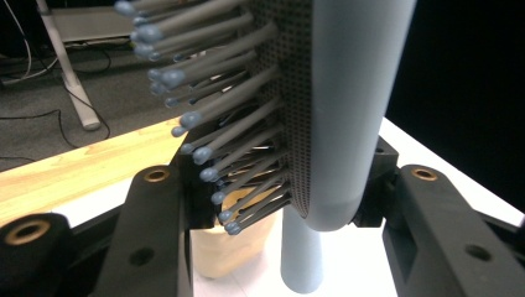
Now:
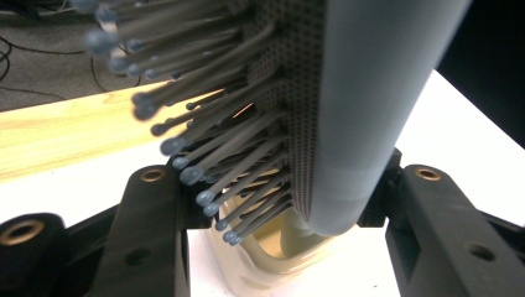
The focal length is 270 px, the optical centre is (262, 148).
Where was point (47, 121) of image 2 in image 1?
[40, 175]
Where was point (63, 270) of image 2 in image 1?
on the gripper
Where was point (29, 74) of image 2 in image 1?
out of view
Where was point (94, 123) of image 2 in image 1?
[80, 170]
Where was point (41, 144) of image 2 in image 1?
[37, 193]
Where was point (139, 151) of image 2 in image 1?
[119, 186]
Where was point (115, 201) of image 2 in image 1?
hidden
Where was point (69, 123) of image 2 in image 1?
[59, 173]
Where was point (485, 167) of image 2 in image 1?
hidden
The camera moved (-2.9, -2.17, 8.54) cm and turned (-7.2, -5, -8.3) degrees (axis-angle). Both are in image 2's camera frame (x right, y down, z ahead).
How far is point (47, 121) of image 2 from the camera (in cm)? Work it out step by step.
Match in image 1: (40, 175)
Lens distortion: small
Without the rotation = (40, 175) rotated by (7.2, 5, 8.3) degrees = (77, 112)
Parallax in x = 77 - 47 = 30 px
Pixels from centre = 77 - 262 = -185 px
Depth = (focal length * move right - pixels from centre * move ahead) / parallax = (270 * (-2.9) - (-185) * 8.54) / 30 = (-783 - (-1579.9)) / 30 = 796.9 / 30 = 26.6 cm
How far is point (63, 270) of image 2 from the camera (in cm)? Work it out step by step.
Match in image 1: it moves with the camera, so can't triangulate
Depth ≈ 6.2 cm
